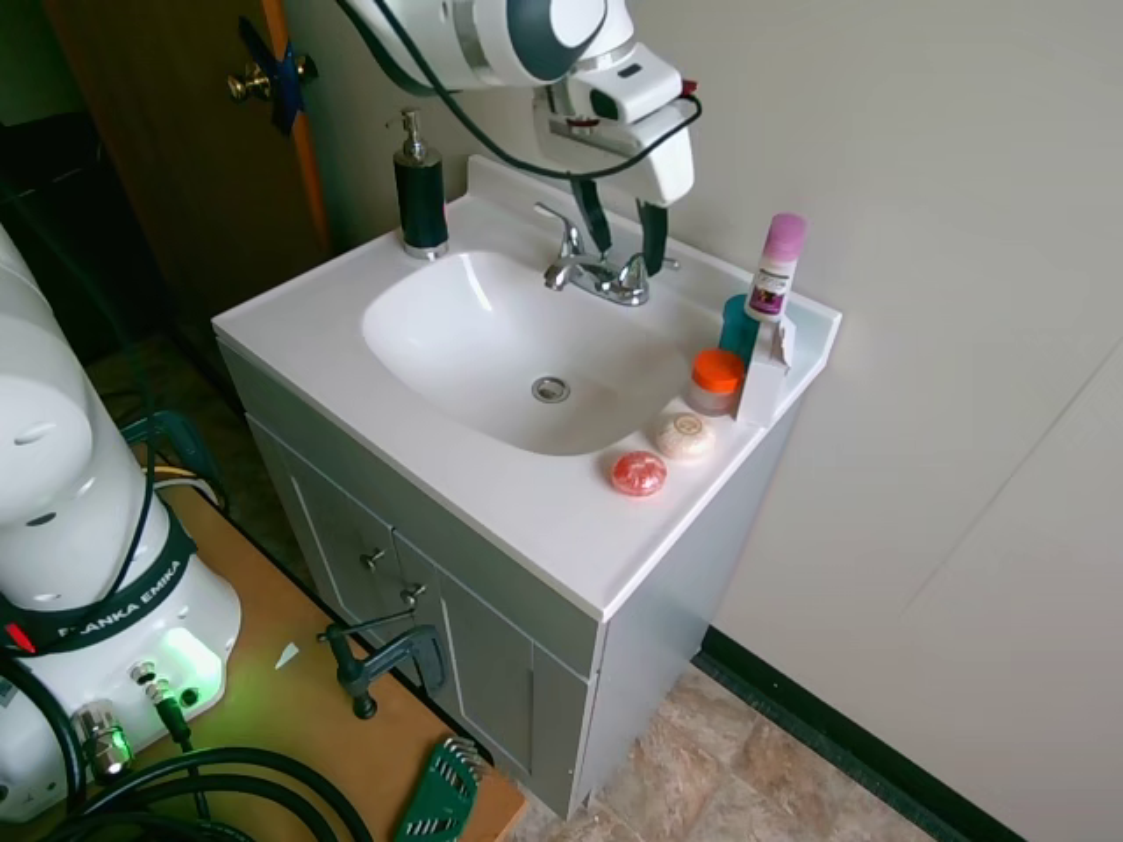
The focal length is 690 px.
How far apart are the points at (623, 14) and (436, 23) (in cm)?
16.1
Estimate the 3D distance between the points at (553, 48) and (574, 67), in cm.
9.1
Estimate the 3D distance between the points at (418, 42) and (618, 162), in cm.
19.7
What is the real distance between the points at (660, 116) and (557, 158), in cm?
16.5
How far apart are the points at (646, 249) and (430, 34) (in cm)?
27.6
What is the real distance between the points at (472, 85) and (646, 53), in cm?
15.2
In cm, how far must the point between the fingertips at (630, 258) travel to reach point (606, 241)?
4.1
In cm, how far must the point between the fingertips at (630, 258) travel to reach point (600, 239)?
4.3
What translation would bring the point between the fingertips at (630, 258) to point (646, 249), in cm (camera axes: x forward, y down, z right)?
-5.8, 0.5, 1.0
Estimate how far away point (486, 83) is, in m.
0.526
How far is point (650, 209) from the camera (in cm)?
63.9
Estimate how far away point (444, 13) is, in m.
0.484
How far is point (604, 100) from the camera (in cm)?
56.0
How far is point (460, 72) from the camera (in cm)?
51.7
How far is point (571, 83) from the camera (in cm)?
57.2
